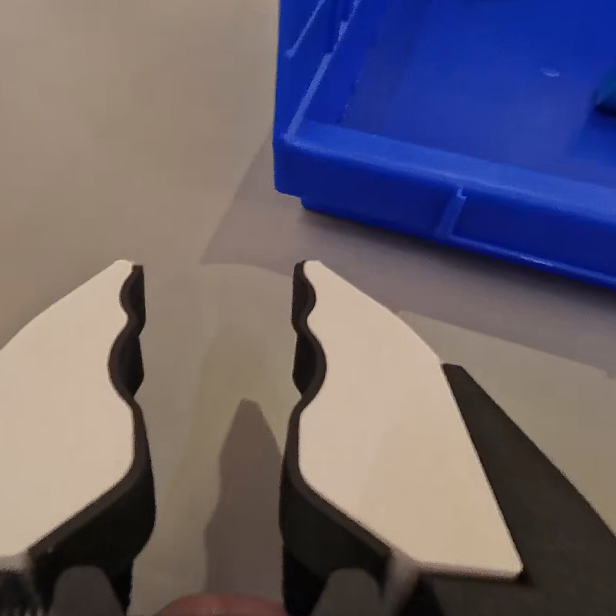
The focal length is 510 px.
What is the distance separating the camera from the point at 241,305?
20.1 cm

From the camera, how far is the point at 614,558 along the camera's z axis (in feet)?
0.229

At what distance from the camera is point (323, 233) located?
22.5 centimetres

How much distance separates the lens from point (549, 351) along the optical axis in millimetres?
206

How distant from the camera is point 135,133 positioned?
0.246m

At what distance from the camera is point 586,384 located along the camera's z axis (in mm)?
201

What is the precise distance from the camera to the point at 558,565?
6.8 centimetres

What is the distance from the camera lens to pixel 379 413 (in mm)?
86

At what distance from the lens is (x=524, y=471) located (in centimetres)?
8.0
